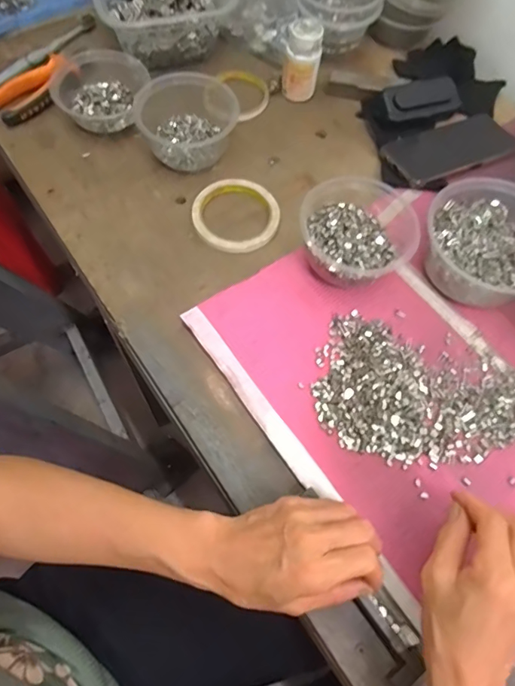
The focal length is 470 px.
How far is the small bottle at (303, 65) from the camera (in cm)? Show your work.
Opposite edges: (306, 17), (298, 102)
Actual span ~ 10.7 cm
Span in pixels = sqrt((306 - 298)**2 + (102 - 17)**2) = 85 px
Distance = focal length * actual span / span in pixels = 470 * 10.7 / 85 = 59.2 cm
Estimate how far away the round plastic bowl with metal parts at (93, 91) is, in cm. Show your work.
Opposite edges: (49, 81), (149, 81)
Actual span ~ 12.1 cm
Span in pixels = 149 - 49 = 100 px
Distance = focal length * actual span / span in pixels = 470 * 12.1 / 100 = 56.9 cm
